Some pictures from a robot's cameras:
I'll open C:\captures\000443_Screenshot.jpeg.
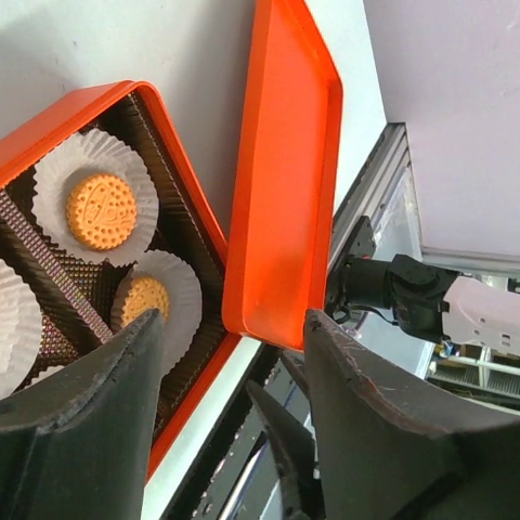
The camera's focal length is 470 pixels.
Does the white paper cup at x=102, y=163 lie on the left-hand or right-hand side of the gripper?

Left

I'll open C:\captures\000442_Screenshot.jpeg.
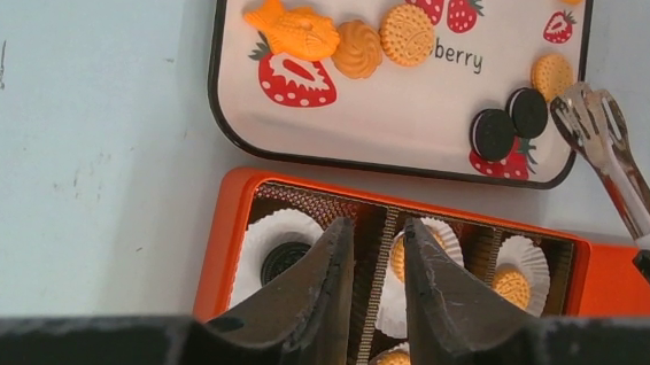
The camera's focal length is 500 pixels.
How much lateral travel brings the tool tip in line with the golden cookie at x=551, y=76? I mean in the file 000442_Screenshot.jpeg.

16 centimeters to the right

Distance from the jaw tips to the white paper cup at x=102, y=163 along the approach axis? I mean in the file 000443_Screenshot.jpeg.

About 15 centimeters

